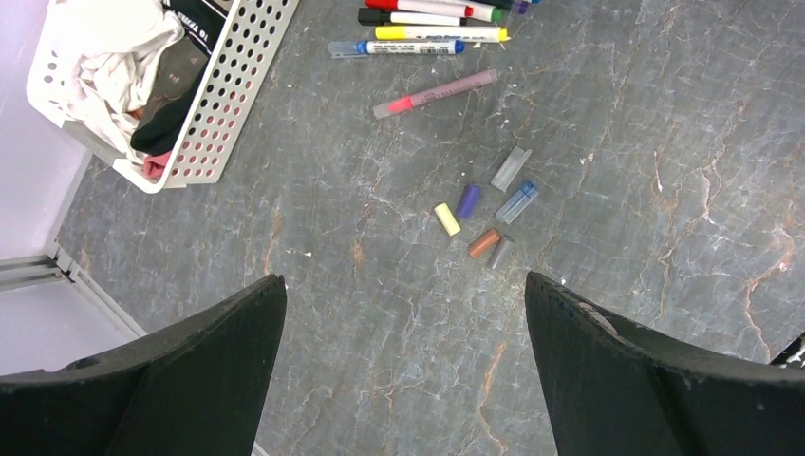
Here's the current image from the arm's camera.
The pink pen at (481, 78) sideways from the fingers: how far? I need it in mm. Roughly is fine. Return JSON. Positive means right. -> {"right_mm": 68}
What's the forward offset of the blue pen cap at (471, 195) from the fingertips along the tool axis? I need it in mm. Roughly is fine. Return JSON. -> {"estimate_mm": 179}
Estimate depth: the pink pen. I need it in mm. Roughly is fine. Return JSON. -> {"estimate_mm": 361}
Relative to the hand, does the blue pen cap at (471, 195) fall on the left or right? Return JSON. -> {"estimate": "right"}
